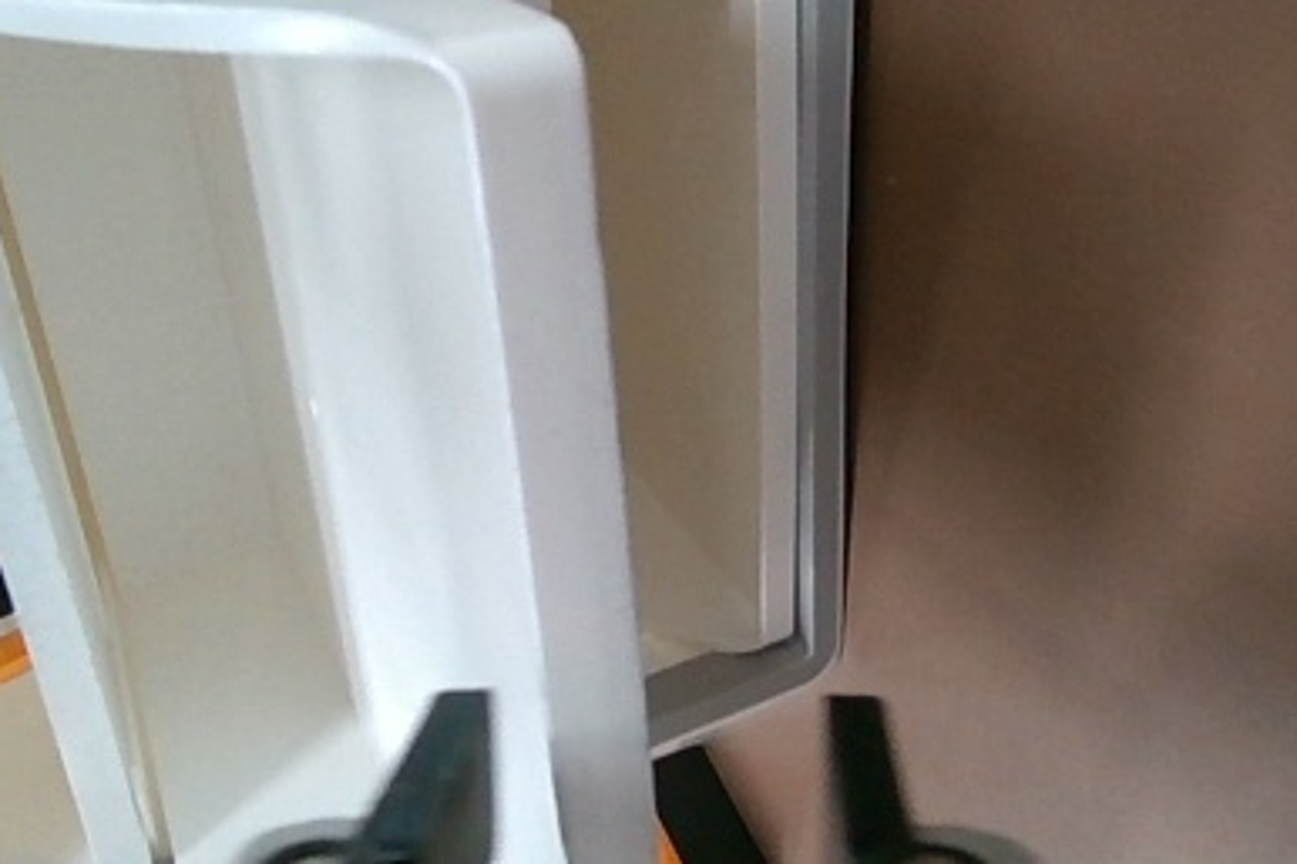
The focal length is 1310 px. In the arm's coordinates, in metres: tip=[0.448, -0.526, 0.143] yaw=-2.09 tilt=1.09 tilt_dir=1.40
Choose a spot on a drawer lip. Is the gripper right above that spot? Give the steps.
Drawer lip: pixel (529, 509)
Spot straight below the gripper: (651, 813)
Error right in the image: about 0.001 m
Error up in the image: about 0.049 m
Image right, in the arm's axes = (cos(yaw), sin(yaw)) = (cos(-2.09), sin(-2.09)) = (-0.496, -0.868)
Image up, in the arm's axes = (-sin(yaw), cos(yaw)) = (0.868, -0.496)
Move = error right * image right + error up * image up = 0.001 * (-0.496, -0.868) + 0.049 * (0.868, -0.496) = (0.042, -0.025) m
Goal = tip + move = (0.448, -0.526) + (0.042, -0.025) = (0.490, -0.551) m
Length of the move = sqrt(0.042^2 + (-0.025)^2) = 0.049 m
Lined up (within 0.02 m)? 0.049 >= 0.02, so no
